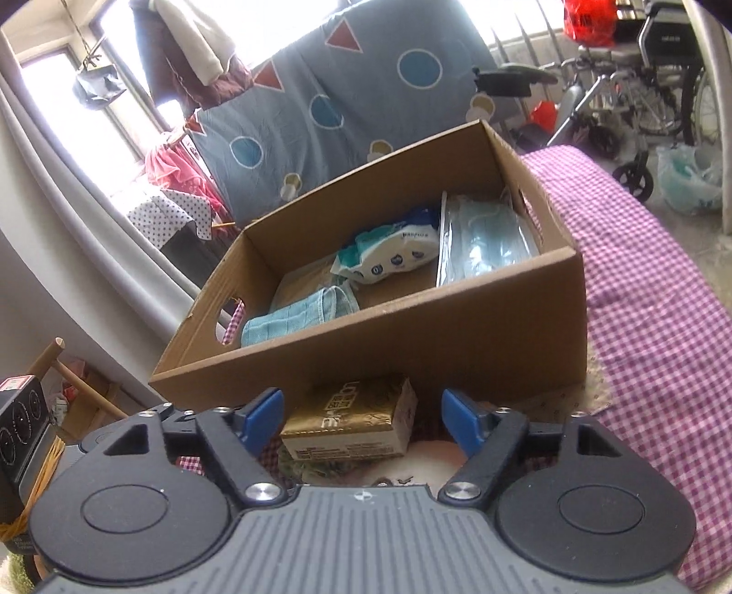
Input: Which one is deeper in the image, the spot at pixel (x=437, y=64) or the spot at pixel (x=588, y=84)? Tell me briefly.
Output: Looks like the spot at pixel (x=437, y=64).
Input: How far off is the spot at pixel (x=641, y=374) from the spot at pixel (x=418, y=73)? Tell me briefly.
Output: Estimated: 1.593 m.
Input: checking depth order, the spot at pixel (x=641, y=374) or the spot at pixel (x=349, y=283) nearer the camera? Tell me briefly.
Output: The spot at pixel (x=641, y=374) is closer to the camera.
